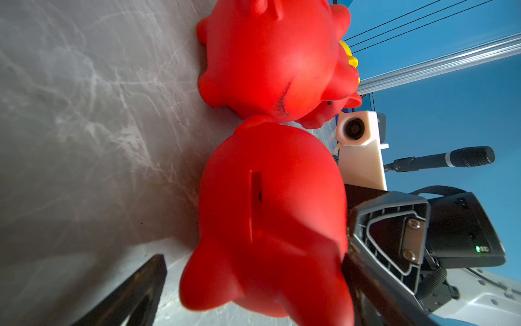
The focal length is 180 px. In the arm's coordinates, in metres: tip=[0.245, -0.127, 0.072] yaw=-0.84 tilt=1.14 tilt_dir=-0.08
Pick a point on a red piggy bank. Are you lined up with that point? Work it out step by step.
Red piggy bank: at (264, 262)
Spot straight below the gripper: (255, 263)
Offset right in the picture ≈ -0.008 m (measured in the arm's xy plane; from this camera angle, the point appears right of the landing spot)
Offset up in the picture ≈ 0.005 m
Picture right, in the arm's axes = (cos(yaw), sin(yaw)) = (cos(-0.84), sin(-0.84)) = (0.667, -0.745)
Picture up, in the arm's axes = (-sin(yaw), cos(yaw)) = (0.745, 0.667)
Move = offset right * picture right + offset up * picture up = -0.008 * (0.667, -0.745) + 0.005 * (0.745, 0.667) = (-0.002, 0.009) m
Goal = tip + move = (0.245, -0.127) + (-0.002, 0.009) = (0.243, -0.118) m
Distance to move = sqrt((-0.002)^2 + 0.009^2) = 0.009 m
Lined up (within 0.02 m)? 0.009 < 0.02, so yes
